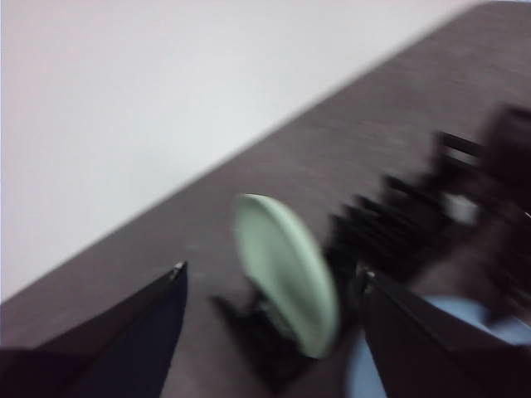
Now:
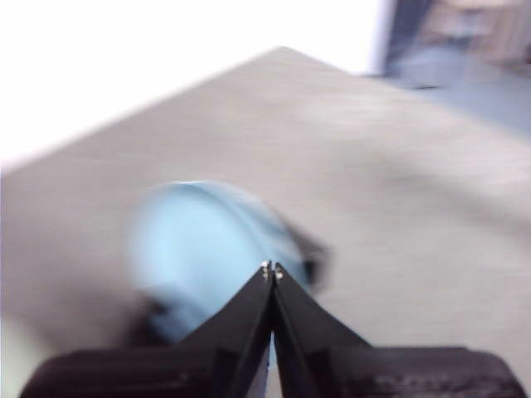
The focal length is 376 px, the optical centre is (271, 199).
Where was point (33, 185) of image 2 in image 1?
[237, 157]
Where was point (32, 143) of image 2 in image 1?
[234, 126]
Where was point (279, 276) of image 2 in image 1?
on the gripper
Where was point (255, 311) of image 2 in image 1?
on the gripper
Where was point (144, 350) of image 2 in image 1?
on the gripper
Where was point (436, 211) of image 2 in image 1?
out of view
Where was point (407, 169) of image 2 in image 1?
out of view
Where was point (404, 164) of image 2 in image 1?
out of view
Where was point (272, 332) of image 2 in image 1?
on the gripper
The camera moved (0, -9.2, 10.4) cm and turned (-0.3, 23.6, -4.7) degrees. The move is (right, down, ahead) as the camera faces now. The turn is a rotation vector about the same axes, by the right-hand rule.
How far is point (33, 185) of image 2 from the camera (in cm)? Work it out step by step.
Same point in image 1: (237, 157)
Lens distortion: small
Corrected for the turn = (237, 157) rotated by (0.3, -23.6, 4.7) degrees = (69, 139)
Parallax in y = 139 − 185 = -46 px
Pixels from centre = 139 − 199 = -60 px
Depth = (focal length × move down − pixels from centre × move ahead) ÷ parallax = (376 × (-9.2) − (-60) × 10.4) ÷ (-46) = (-3459.2 − (-624)) ÷ (-46) = -2835.2 ÷ (-46) = 61.6 cm
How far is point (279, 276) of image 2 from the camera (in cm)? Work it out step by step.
Same point in image 1: it moves with the camera, so can't triangulate
Depth by eye ≈ 11.7 cm
